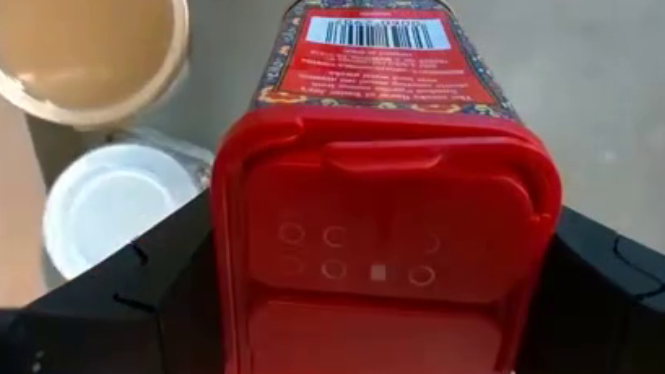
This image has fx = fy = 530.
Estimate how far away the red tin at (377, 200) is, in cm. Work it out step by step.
Actual span ≈ 4.8 cm
Opposite edges: (212, 200), (560, 200)
Span in pixels = 560 − 212 = 348 px
Depth = focal length × actual span ÷ span in pixels = 530 × 4.8 ÷ 348 = 7.3 cm
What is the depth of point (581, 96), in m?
1.27
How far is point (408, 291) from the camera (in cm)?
7.8
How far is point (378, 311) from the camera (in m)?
0.08
